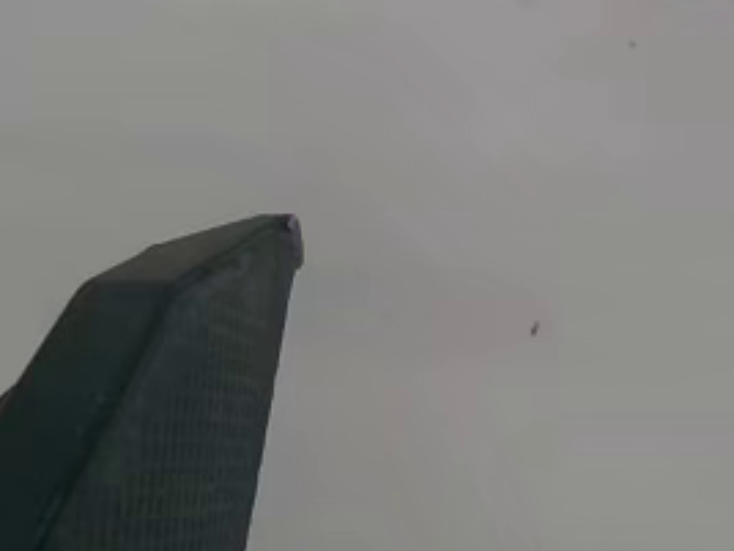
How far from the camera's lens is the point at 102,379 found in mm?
72

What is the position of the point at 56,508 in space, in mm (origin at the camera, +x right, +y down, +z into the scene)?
(-17, 13, 64)

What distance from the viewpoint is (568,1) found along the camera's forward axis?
281 millimetres

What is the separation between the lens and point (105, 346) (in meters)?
0.075

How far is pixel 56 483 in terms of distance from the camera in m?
0.065

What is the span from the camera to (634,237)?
0.231m

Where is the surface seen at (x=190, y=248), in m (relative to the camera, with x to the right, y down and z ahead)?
(-0.014, -0.002, 0.092)

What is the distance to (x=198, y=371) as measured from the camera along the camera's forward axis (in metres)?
0.081

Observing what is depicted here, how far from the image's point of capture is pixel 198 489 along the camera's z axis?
0.265 ft

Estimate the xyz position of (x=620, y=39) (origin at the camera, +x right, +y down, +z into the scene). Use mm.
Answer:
(66, -62, 273)

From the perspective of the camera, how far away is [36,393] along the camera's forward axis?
72 mm

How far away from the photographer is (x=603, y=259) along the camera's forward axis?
0.226m
